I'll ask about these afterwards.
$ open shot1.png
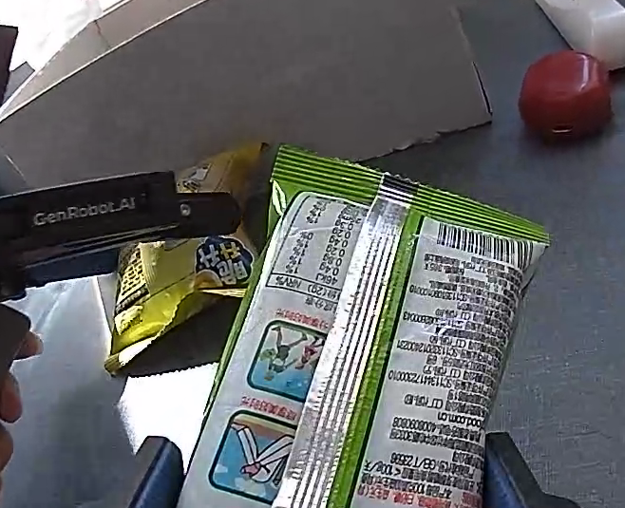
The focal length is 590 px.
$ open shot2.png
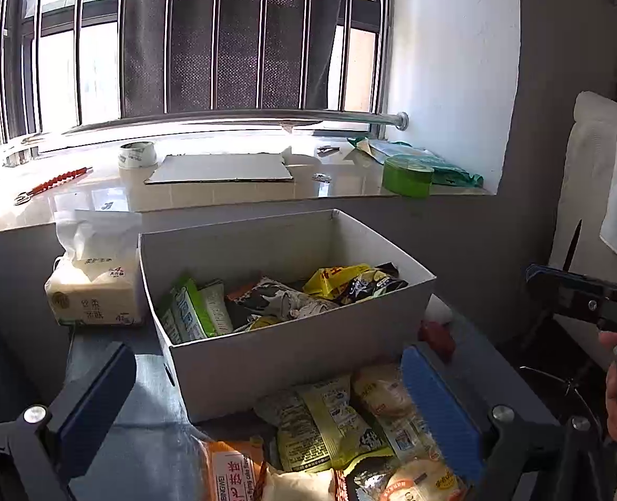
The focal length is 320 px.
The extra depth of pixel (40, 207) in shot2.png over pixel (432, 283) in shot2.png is 75 mm.
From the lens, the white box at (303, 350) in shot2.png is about 285 mm away.
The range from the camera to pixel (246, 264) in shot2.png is 447 mm.
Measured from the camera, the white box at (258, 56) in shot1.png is 282 mm away.
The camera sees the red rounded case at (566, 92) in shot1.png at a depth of 246 mm.
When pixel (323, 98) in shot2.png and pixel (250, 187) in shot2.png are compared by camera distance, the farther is pixel (323, 98) in shot2.png.
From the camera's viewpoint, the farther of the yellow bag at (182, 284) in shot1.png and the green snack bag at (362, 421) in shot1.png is the yellow bag.
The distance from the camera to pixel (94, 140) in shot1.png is 325 mm.
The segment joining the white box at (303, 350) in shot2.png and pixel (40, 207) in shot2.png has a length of 507 mm.
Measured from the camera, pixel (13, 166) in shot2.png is 633 mm away.
